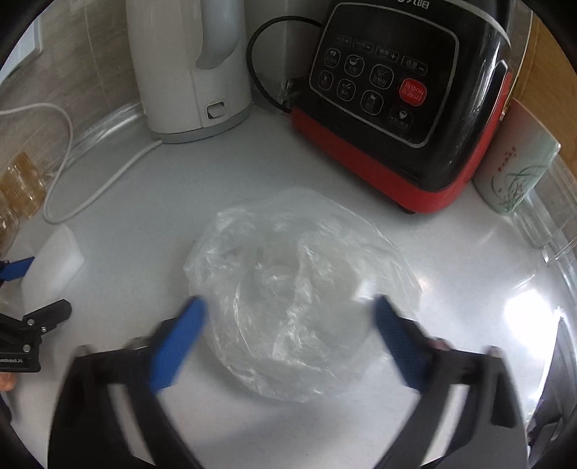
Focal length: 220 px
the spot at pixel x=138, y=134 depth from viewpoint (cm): 25
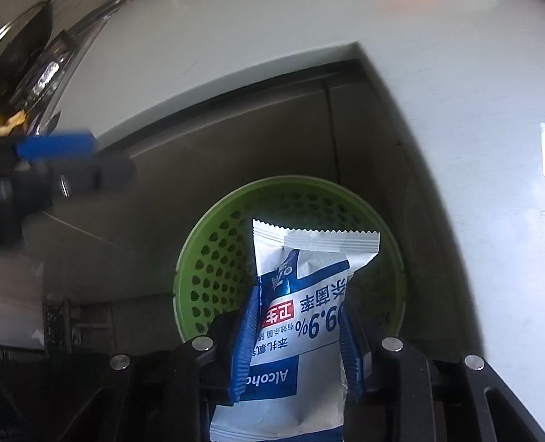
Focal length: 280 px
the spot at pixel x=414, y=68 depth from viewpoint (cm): 16
